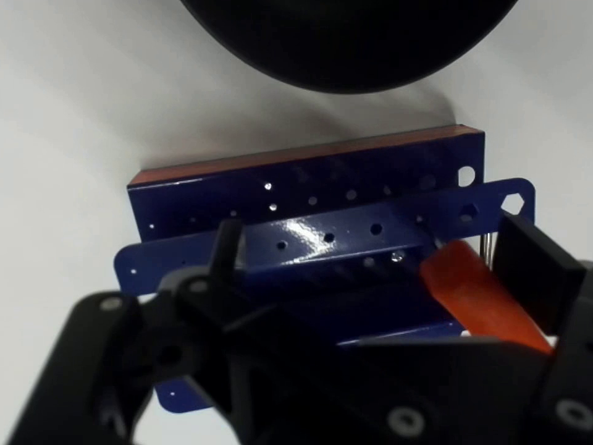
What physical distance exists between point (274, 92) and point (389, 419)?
9.45 inches

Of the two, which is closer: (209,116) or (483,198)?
(483,198)

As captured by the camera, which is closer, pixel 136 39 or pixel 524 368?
pixel 524 368

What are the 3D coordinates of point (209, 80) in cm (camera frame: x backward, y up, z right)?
(-27.6, 8.6, -5.3)

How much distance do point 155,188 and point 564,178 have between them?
0.876 ft

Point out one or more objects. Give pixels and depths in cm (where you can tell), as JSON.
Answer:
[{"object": "T-handle hex key", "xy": [480, 293]}, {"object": "punched blue metal rack", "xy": [350, 231], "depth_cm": 21.9}]

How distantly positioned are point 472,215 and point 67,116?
23.9cm

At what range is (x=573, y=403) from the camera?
70 mm

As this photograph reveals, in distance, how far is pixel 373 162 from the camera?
23.7 cm

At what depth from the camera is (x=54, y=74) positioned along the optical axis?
270 millimetres

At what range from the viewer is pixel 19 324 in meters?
0.306

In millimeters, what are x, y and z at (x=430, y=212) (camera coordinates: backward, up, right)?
(-219, 5, 65)

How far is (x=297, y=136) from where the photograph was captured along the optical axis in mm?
288

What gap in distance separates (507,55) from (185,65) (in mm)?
200

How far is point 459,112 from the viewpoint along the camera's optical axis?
0.955 feet

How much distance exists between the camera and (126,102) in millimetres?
276

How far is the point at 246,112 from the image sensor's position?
0.282 meters
